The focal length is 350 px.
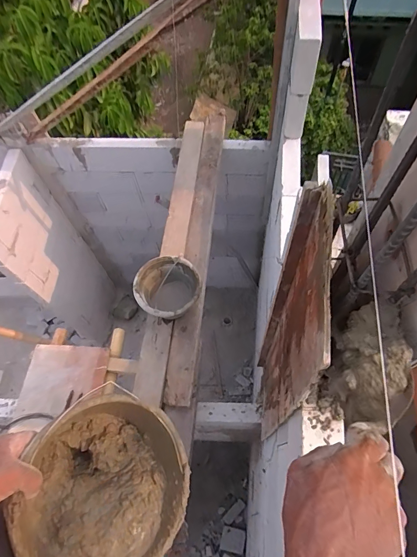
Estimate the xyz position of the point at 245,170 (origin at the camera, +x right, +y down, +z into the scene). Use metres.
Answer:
(0.228, -0.665, 2.196)

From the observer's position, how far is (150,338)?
1.416 metres

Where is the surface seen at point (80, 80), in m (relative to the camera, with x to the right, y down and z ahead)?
(-0.726, -1.124, 2.066)

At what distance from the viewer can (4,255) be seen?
2.016 m

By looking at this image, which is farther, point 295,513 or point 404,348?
point 404,348

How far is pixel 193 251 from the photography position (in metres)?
1.632

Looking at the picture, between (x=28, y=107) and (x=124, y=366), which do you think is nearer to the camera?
(x=124, y=366)

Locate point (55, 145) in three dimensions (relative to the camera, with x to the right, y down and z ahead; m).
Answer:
(-0.898, -0.778, 2.124)

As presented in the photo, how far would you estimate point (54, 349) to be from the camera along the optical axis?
4.887 ft

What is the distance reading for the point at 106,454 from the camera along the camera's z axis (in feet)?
1.824

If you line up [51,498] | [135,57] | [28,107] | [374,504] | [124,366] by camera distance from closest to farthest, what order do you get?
1. [374,504]
2. [51,498]
3. [124,366]
4. [135,57]
5. [28,107]

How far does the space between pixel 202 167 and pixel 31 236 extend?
1145 mm

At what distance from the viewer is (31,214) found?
2.271 meters

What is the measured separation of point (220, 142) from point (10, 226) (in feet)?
4.220

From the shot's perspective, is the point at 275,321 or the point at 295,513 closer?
the point at 295,513

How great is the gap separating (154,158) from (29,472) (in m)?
1.968

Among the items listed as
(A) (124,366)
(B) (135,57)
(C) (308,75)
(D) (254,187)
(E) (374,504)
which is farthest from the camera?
(D) (254,187)

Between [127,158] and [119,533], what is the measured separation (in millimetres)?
2008

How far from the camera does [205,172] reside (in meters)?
1.861

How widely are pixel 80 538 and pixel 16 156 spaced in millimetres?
2140

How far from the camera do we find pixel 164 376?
137.9cm

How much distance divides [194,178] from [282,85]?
1.989 feet

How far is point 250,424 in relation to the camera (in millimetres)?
1414
